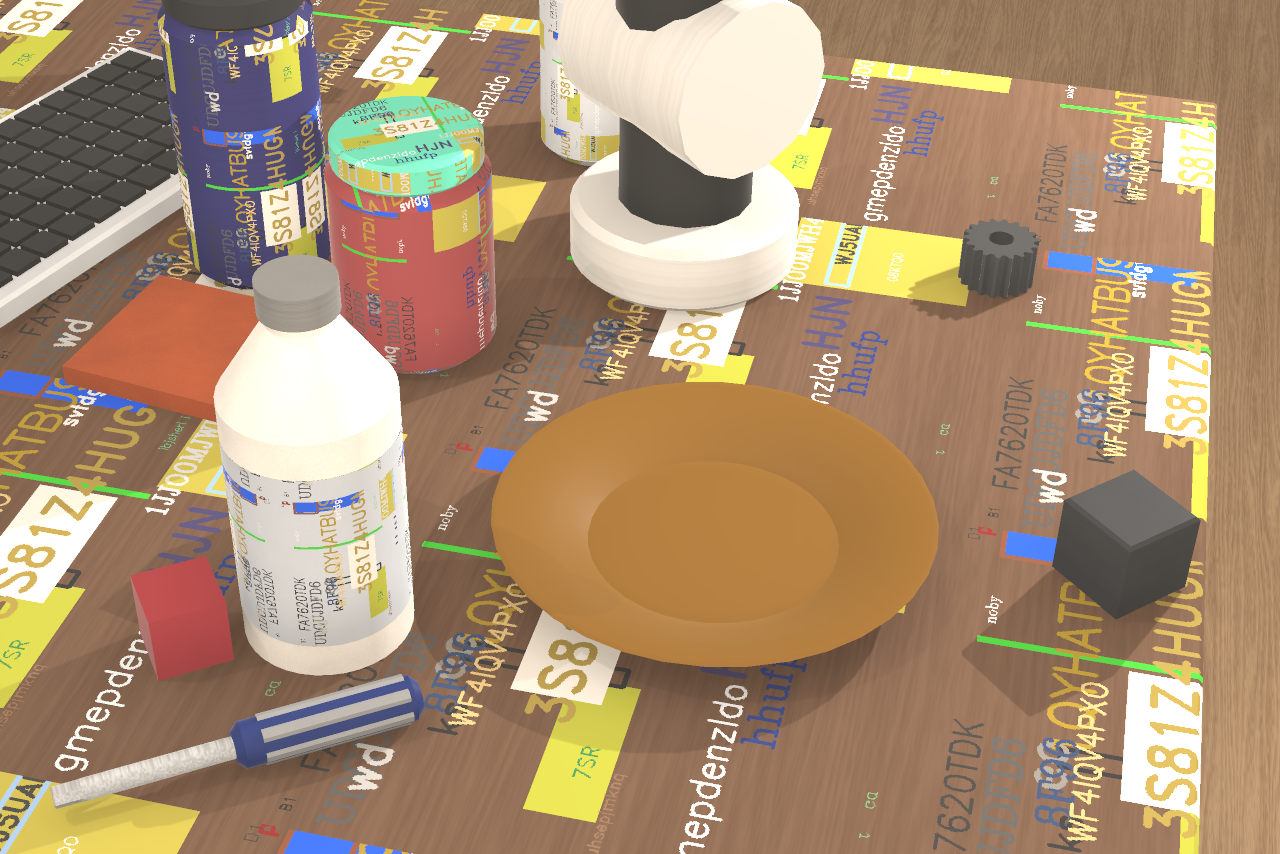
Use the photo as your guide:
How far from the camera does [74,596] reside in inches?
31.94

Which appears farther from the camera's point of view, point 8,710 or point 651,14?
point 651,14

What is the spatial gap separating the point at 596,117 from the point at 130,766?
0.48 metres

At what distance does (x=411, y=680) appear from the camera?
75.1cm

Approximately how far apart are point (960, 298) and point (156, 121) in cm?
44.1

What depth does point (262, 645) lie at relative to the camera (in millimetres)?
780

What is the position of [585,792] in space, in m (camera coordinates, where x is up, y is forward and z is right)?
(-0.132, 0.732, -0.020)

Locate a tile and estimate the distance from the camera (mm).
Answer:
[167,347], 934 mm

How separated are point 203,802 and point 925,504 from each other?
313 mm

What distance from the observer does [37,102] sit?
1.11 metres

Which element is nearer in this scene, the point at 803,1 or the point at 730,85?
the point at 730,85

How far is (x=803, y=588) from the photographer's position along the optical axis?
816 mm

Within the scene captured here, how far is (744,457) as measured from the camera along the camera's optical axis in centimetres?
88.2

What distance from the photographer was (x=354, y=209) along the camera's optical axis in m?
0.88

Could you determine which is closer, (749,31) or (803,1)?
(749,31)

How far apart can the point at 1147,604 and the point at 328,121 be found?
54.6 centimetres

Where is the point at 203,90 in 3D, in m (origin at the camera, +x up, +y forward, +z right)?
(0.153, 0.922, -0.198)

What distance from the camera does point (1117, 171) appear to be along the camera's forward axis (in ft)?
3.60

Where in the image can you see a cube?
(182, 617)
